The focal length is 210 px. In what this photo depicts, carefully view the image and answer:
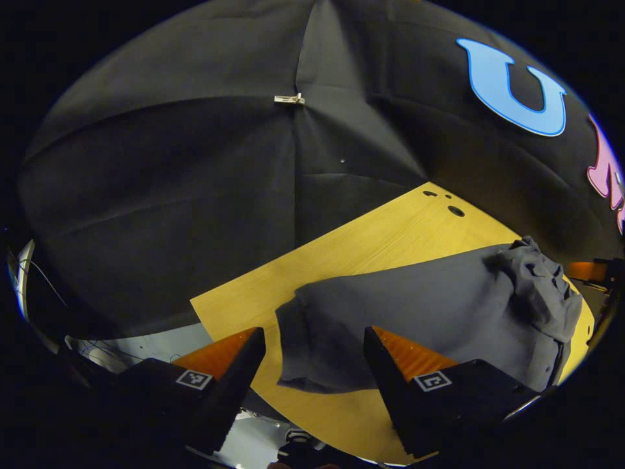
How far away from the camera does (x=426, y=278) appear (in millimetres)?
280

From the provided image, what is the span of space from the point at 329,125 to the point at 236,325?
0.639m

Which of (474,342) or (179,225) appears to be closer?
(474,342)

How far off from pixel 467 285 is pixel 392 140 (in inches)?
21.37

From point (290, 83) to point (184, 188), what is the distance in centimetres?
48.3

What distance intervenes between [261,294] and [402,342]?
17.0 centimetres

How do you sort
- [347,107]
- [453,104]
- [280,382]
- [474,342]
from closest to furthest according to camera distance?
[280,382]
[474,342]
[453,104]
[347,107]

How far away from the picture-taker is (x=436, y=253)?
0.336m

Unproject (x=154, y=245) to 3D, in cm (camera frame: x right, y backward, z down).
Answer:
(-50.7, -53.1, 3.4)

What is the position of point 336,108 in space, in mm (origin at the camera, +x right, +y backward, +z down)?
(73, -539, -447)

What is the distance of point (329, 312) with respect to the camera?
0.224 metres

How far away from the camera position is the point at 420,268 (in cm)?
29.8

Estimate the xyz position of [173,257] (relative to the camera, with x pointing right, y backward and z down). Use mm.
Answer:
(-466, -585, 83)

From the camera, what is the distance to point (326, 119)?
55.9cm

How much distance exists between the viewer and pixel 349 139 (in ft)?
1.965

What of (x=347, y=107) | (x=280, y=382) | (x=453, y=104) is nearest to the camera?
(x=280, y=382)

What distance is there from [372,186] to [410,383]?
696mm

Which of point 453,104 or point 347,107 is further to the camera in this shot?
point 347,107

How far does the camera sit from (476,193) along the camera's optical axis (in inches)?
19.35

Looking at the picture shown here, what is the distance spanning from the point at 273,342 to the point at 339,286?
11.4cm

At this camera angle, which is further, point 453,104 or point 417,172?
point 417,172

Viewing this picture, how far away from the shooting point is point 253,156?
1.855 ft

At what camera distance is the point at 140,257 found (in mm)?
512
